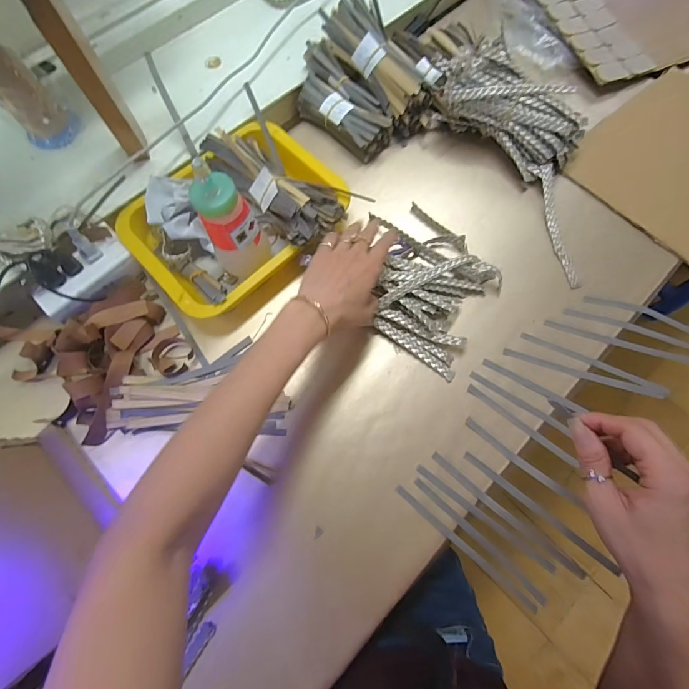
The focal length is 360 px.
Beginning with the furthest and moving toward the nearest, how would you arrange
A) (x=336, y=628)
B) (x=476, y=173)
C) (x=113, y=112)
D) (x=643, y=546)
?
(x=476, y=173)
(x=113, y=112)
(x=336, y=628)
(x=643, y=546)

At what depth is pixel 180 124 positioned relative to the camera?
0.47 meters

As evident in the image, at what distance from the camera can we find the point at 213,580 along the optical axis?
0.35 metres

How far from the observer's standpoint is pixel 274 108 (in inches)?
20.44

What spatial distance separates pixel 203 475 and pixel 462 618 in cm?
37.9

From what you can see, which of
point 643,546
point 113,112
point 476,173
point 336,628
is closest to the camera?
point 643,546

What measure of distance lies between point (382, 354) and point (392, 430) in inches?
3.60

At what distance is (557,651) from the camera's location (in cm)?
90.4

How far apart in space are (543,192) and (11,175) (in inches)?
27.77

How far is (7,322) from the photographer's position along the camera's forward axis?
0.45m

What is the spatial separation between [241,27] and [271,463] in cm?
66.4

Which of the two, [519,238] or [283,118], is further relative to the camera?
[283,118]

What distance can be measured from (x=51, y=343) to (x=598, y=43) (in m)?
0.88

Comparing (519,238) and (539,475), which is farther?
(519,238)

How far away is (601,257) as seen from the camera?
474 millimetres

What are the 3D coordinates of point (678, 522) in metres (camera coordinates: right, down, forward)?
(0.216, 0.115, 0.231)

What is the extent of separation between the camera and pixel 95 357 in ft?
1.36

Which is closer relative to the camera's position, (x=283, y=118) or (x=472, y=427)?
(x=472, y=427)

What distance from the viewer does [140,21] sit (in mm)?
526

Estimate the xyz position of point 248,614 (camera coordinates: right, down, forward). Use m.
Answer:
(-0.095, 0.267, 0.353)

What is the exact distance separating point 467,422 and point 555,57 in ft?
1.94

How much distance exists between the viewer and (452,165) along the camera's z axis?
1.686 ft

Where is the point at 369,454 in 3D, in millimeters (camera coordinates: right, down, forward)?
(28, 122, 397)
